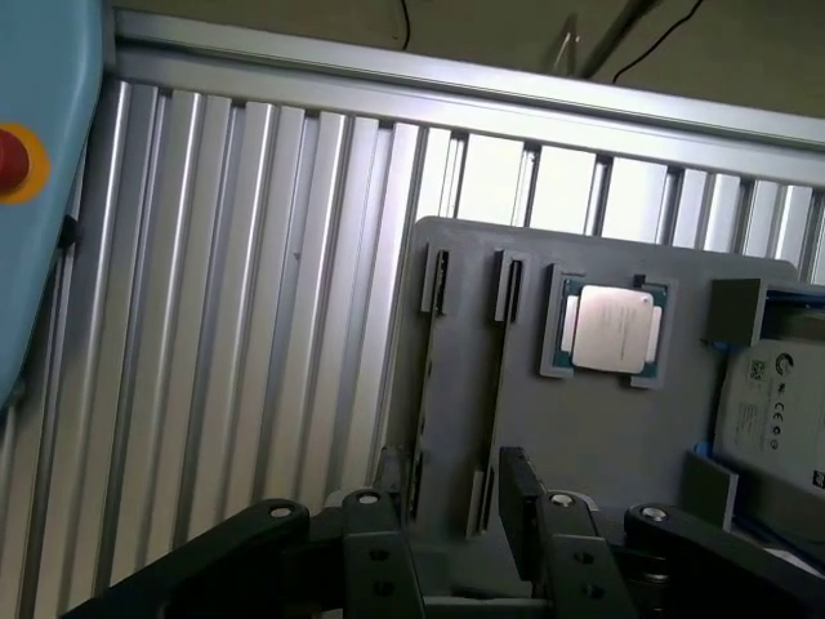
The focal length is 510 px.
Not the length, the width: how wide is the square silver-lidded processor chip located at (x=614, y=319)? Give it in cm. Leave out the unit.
3.8
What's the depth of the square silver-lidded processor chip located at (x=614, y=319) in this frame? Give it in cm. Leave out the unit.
25.6
